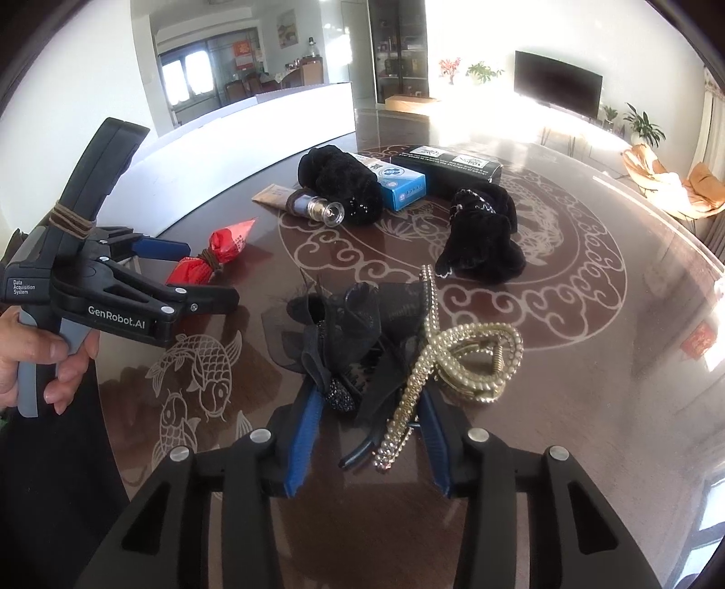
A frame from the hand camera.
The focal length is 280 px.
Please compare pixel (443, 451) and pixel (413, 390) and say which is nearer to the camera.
Pixel (443, 451).
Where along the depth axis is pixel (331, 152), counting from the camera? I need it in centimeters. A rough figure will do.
21cm.
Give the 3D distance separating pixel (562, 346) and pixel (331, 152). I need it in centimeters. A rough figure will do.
23cm.
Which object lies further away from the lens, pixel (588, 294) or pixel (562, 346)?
Pixel (588, 294).
